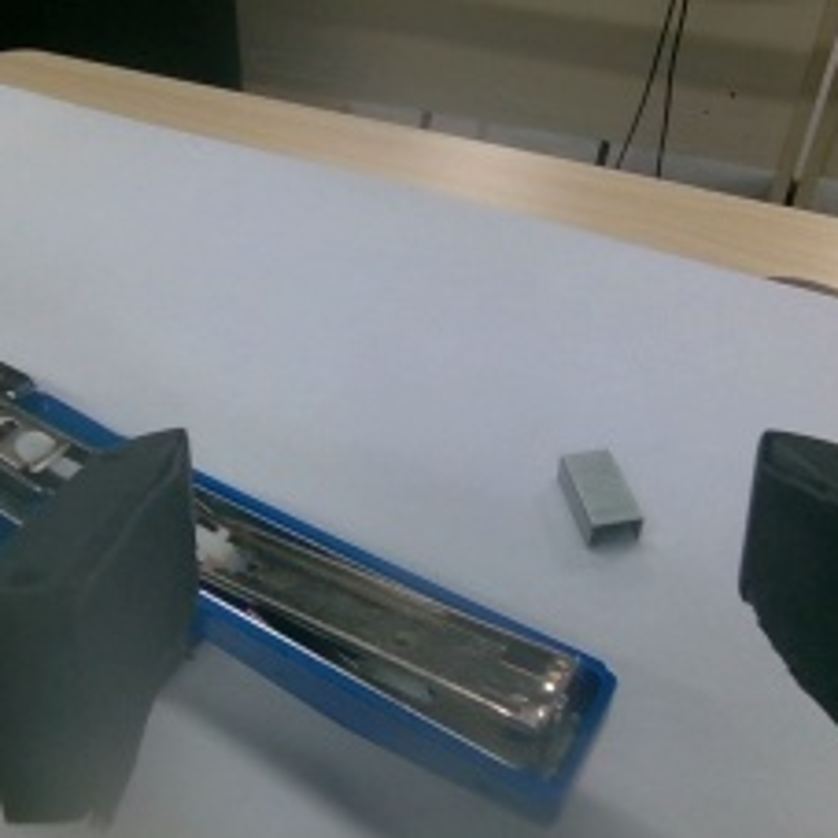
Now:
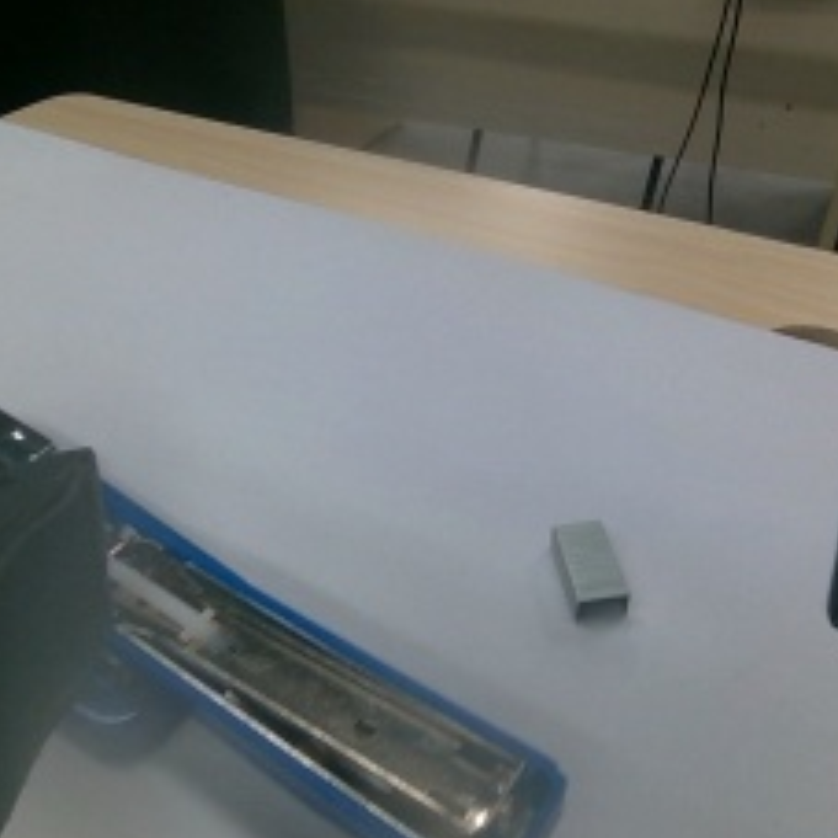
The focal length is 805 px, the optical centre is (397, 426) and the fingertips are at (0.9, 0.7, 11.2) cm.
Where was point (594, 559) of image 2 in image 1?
[604, 486]
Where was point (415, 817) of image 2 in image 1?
[466, 721]
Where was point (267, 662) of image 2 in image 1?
[291, 578]
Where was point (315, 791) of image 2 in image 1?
[358, 704]
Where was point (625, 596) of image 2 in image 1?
[638, 521]
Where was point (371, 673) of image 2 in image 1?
[405, 586]
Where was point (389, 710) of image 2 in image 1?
[427, 620]
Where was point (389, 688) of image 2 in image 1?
[427, 599]
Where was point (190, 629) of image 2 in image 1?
[204, 548]
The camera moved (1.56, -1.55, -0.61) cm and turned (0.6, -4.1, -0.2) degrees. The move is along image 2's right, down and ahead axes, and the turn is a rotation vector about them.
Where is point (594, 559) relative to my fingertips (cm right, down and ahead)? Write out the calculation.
Same point in image 1: (604, 486)
Lens distortion: small
Without the rotation = (604, 486) rotated by (-0.6, 4.1, 0.2) degrees = (667, 497)
Parallax in x = 667 - 594 = 73 px
Pixels from centre = 667 - 397 = 270 px
Depth = (focal length · move right - pixels from centre · move ahead) / parallax = (805 · 1.56 - 270 · (-0.61)) / 73 = (1255.8 - (-164.7)) / 73 = 1420.5 / 73 = 19.5 cm
Right of the camera = (x - centre x) · depth / focal length = (594 - 397) · 19.5 / 805 = 4.8 cm
Down from the camera = (y - centre y) · depth / focal length = (559 - 426) · 19.5 / 805 = 3.2 cm
Offset = (right, down, depth) - fingertips = (4.8, 3.2, 19.5) - (0.9, 0.7, 11.2) = (3.9, 2.5, 8.3) cm
Would closing now pinch that exact spot? no
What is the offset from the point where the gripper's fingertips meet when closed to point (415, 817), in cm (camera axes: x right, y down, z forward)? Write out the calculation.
Same point in image 1: (466, 721)
Lens distortion: small
Without the rotation = (466, 721) rotated by (-0.6, 4.1, 0.2) degrees = (524, 734)
Parallax in x = 524 - 415 = 109 px
Pixels from centre = 524 - 397 = 127 px
Depth = (focal length · move right - pixels from centre · move ahead) / parallax = (805 · 1.56 - 127 · (-0.61)) / 109 = (1255.8 - (-77.47)) / 109 = 1333.27 / 109 = 12.2 cm
Right of the camera = (x - centre x) · depth / focal length = (415 - 397) · 12.2 / 805 = 0.3 cm
Down from the camera = (y - centre y) · depth / focal length = (817 - 426) · 12.2 / 805 = 5.9 cm
Offset = (right, down, depth) - fingertips = (0.3, 5.9, 12.2) - (0.9, 0.7, 11.2) = (-0.6, 5.2, 1.0) cm
Would closing now pinch that exact spot? no
